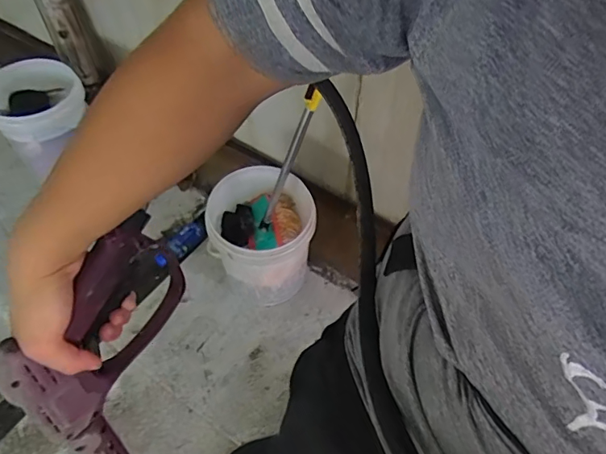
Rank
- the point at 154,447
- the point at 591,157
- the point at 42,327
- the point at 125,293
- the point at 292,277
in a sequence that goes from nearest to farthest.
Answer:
the point at 591,157, the point at 42,327, the point at 125,293, the point at 154,447, the point at 292,277

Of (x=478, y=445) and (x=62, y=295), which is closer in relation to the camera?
(x=478, y=445)

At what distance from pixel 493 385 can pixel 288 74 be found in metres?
0.236

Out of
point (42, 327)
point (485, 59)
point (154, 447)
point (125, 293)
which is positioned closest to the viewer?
point (485, 59)

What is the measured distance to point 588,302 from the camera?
19.5cm

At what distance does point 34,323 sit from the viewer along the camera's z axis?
416mm

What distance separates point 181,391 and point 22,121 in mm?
946

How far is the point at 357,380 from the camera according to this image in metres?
0.515

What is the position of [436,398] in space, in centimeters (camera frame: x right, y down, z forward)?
(8.9, 11.4, 33.0)

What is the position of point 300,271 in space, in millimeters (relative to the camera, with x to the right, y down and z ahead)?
(-8, 140, 1570)

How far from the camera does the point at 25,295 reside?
16.14 inches

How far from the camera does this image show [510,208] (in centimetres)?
20.8

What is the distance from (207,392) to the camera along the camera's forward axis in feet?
4.557

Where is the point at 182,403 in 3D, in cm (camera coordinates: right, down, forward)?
(-32.7, 48.2, 138.0)

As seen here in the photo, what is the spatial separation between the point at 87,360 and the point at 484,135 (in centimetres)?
39.3

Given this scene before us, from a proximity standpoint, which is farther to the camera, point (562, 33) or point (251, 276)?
point (251, 276)

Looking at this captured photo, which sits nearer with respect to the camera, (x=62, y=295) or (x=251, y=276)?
(x=62, y=295)

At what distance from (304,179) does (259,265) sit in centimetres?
36.1

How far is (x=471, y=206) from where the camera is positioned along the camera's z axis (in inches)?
8.71

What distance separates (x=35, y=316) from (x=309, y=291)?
1.212 metres

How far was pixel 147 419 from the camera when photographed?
53.53 inches

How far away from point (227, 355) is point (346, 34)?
1.278 m

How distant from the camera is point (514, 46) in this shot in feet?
0.644
